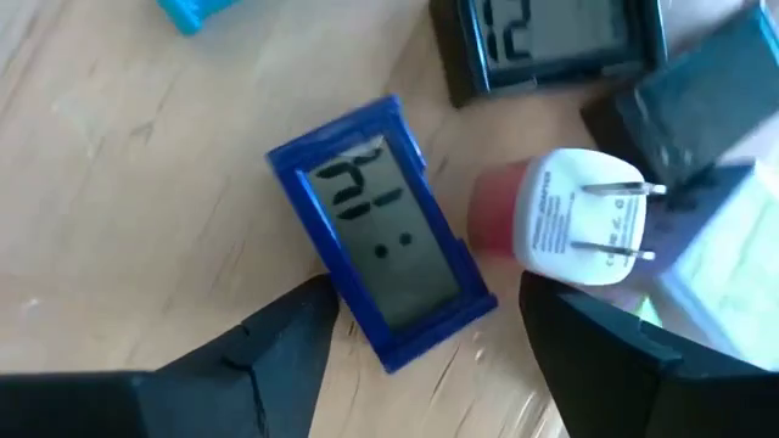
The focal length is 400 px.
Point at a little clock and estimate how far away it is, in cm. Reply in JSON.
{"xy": [382, 243], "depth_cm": 9.4}
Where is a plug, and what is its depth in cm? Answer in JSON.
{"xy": [566, 219], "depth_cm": 8.2}
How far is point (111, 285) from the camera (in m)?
0.094
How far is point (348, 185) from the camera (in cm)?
9.2
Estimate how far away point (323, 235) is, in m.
0.090
